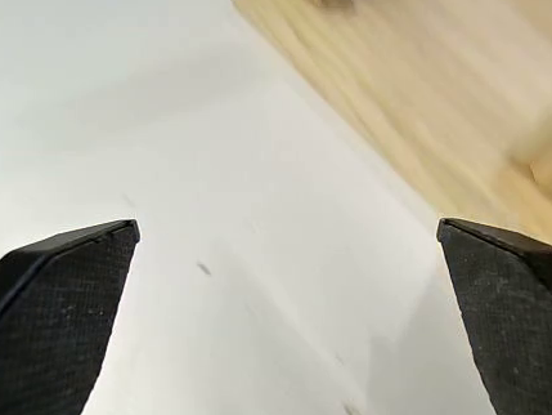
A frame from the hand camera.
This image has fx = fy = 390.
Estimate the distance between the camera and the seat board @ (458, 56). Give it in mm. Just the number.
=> 197
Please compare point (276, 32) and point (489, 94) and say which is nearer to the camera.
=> point (489, 94)
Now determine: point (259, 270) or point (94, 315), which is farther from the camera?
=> point (259, 270)
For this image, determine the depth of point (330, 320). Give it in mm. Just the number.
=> 138
